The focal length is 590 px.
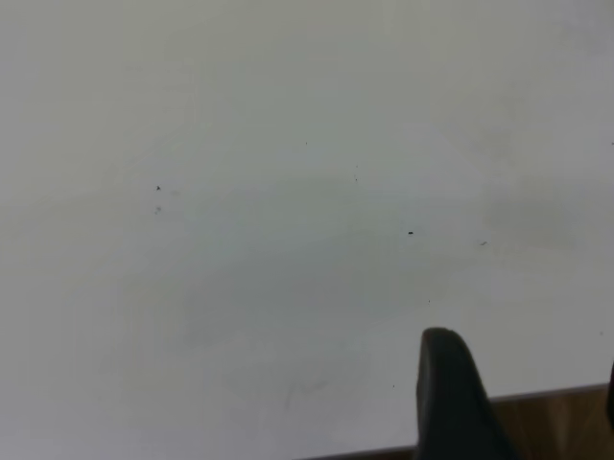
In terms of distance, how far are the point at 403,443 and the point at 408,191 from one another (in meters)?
0.196

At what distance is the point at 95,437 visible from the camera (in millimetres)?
395

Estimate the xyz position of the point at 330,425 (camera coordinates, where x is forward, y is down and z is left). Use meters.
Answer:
(0.399, 0.128, -0.011)

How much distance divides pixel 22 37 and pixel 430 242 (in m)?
0.420

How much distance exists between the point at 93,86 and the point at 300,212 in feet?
0.734

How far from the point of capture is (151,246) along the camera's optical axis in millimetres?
457

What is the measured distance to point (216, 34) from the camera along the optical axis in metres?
0.554

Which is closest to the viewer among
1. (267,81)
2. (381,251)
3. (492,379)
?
(492,379)

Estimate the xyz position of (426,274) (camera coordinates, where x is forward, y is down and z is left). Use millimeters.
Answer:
(447, 29, -86)

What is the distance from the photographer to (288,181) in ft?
1.588

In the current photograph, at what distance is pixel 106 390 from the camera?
40.9cm

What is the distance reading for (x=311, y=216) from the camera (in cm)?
46.9

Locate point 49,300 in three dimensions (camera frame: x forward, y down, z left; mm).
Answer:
(438, 47, 195)

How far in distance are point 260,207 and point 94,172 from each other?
14.1cm

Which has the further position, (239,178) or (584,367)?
(239,178)

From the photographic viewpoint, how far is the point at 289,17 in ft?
1.852

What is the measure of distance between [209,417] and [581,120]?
0.389 metres

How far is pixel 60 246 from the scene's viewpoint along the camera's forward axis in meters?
0.457

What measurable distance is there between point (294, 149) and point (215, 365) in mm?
193

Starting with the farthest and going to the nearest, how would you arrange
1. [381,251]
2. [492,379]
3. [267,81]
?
[267,81], [381,251], [492,379]

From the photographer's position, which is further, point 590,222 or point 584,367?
point 590,222

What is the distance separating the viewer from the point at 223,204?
18.64 inches

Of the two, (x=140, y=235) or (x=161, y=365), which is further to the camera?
(x=140, y=235)
